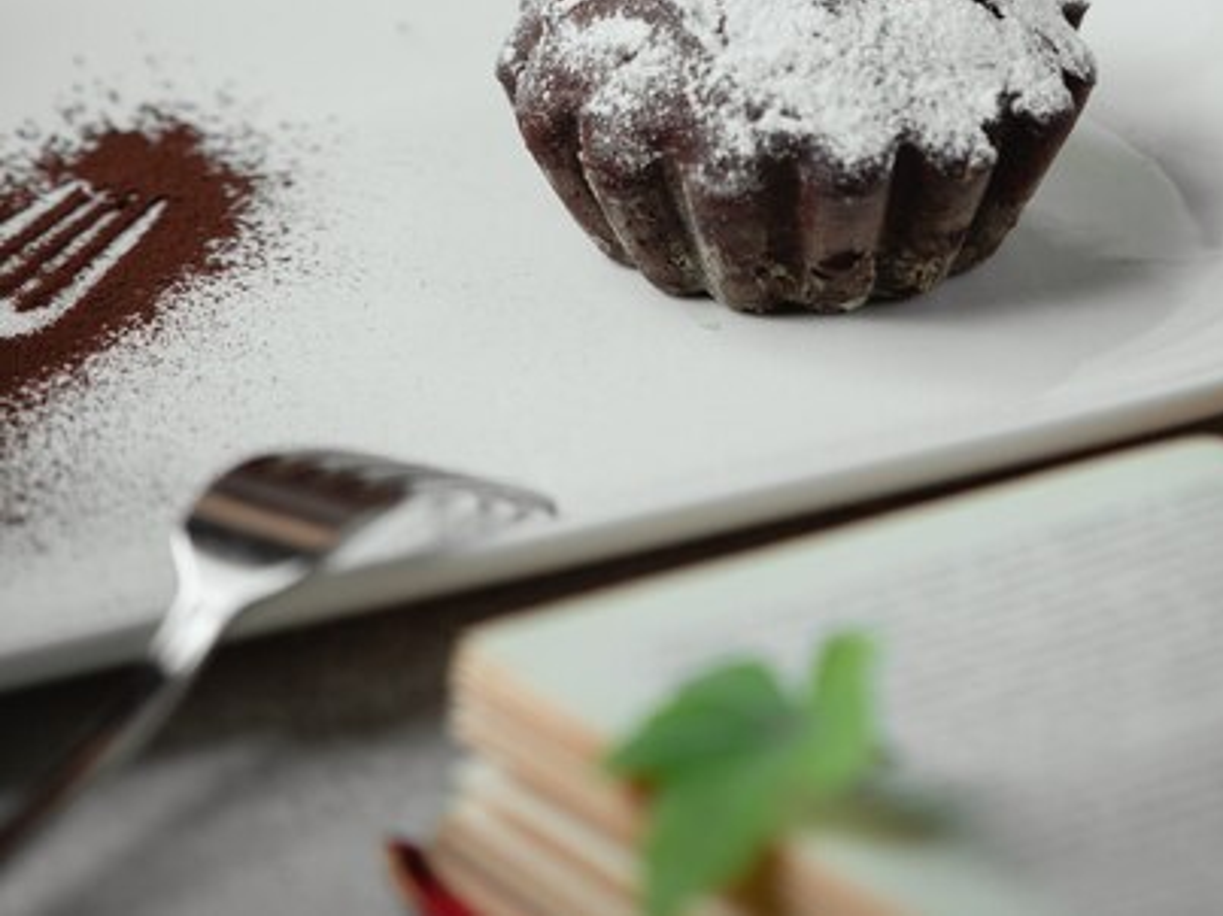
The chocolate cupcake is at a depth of 0.584 m.
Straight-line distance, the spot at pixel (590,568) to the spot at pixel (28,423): 0.070 m.
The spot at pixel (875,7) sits 0.592 m from the camera.
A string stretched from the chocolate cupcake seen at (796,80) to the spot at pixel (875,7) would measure 0.016 m.
